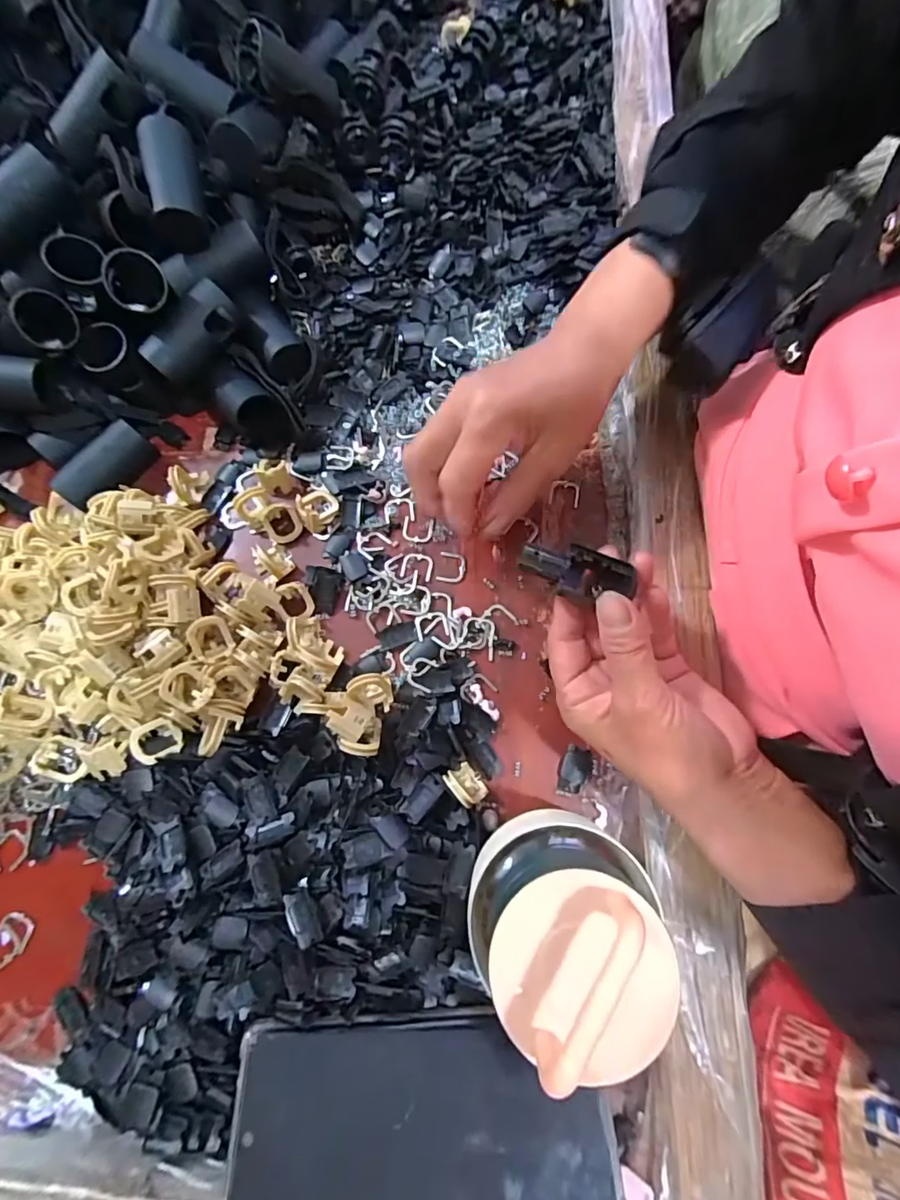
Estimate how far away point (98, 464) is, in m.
0.318
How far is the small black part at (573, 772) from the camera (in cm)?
28.0
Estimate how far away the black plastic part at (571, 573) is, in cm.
24.0
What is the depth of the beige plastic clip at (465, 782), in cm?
27.2
